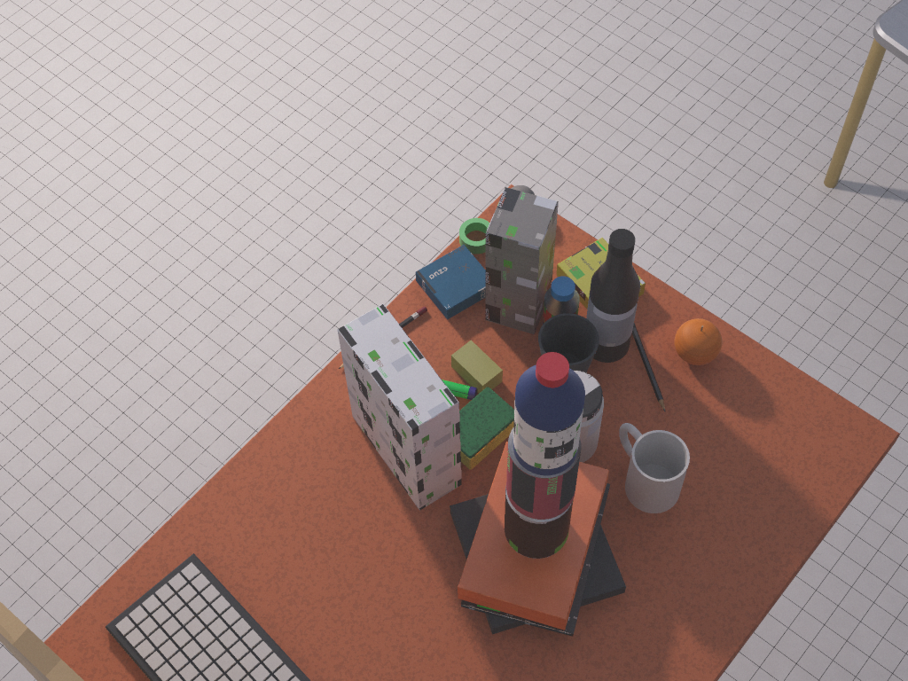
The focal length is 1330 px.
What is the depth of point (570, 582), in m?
1.497
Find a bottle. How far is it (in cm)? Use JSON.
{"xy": [548, 416], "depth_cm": 122.6}
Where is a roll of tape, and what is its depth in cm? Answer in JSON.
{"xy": [472, 227], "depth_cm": 182.8}
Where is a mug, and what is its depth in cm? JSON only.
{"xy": [656, 463], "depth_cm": 163.7}
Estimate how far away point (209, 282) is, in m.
2.733
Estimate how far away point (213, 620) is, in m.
1.535
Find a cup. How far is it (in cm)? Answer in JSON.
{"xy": [570, 340], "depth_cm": 170.5}
